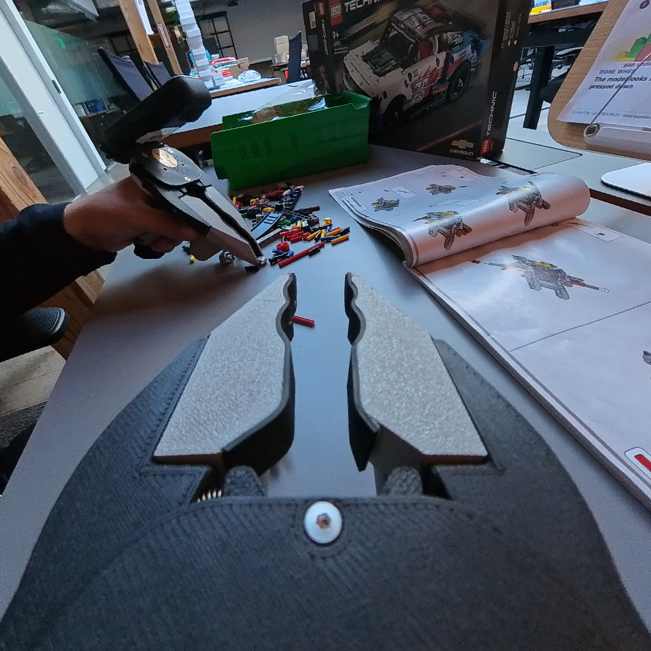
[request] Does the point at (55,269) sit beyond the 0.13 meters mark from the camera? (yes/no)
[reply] yes
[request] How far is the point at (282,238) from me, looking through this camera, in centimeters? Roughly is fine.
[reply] approximately 39 centimeters
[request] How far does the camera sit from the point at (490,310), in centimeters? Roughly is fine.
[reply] approximately 25 centimeters
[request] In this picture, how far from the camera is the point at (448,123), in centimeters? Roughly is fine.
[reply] approximately 51 centimeters
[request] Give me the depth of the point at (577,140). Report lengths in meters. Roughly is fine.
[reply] approximately 0.33 meters
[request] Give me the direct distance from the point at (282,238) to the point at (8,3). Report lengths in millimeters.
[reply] approximately 5608 millimeters
